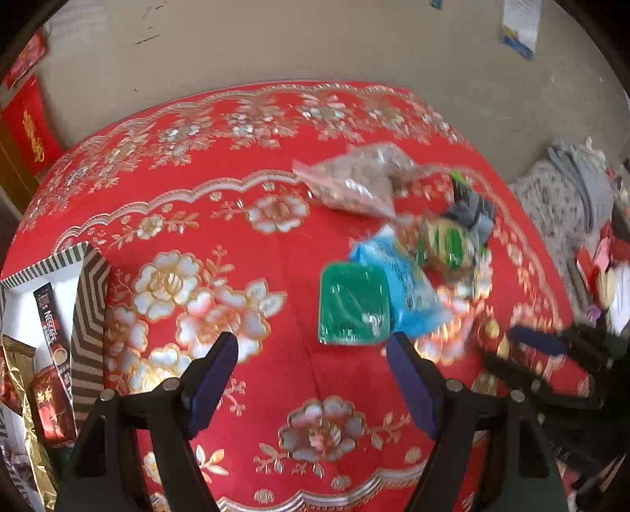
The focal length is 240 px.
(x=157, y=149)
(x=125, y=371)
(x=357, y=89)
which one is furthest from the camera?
(x=357, y=89)

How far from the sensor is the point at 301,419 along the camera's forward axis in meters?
0.124

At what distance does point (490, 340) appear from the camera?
0.142 m

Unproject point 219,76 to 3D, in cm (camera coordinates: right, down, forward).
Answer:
(-17.5, -36.9, 32.6)

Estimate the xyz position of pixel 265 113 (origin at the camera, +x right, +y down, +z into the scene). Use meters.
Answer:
(-0.064, -0.221, 0.285)

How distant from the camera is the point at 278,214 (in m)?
0.195

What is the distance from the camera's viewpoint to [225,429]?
11.7cm

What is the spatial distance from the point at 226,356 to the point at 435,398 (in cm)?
8.6

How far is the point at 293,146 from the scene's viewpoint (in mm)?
244

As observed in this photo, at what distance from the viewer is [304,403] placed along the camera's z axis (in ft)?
0.425

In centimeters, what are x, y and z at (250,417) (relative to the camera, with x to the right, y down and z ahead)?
(-3.6, 8.8, 12.2)

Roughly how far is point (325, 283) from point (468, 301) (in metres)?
0.123

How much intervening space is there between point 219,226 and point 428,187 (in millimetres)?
214

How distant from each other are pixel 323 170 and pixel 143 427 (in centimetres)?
20.2

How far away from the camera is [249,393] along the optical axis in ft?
0.425

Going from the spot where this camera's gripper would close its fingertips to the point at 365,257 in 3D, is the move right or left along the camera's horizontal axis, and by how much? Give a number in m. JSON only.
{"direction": "right", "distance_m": 0.037}

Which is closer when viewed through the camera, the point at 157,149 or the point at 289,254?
the point at 289,254

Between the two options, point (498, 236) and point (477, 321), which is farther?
point (498, 236)

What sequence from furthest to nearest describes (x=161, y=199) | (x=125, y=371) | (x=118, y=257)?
(x=161, y=199), (x=118, y=257), (x=125, y=371)

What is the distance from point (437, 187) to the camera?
0.230 metres

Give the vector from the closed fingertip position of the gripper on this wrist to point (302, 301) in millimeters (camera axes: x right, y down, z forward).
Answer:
(-5, -14, 30)

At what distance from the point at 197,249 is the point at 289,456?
16.0cm

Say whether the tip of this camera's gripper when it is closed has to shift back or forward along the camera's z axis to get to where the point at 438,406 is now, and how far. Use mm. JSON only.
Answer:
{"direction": "back", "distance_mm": 68}

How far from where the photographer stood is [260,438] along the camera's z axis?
117 millimetres

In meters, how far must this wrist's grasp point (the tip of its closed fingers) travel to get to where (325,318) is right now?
0.013

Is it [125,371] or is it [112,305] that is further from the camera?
[112,305]

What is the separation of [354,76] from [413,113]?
167 millimetres
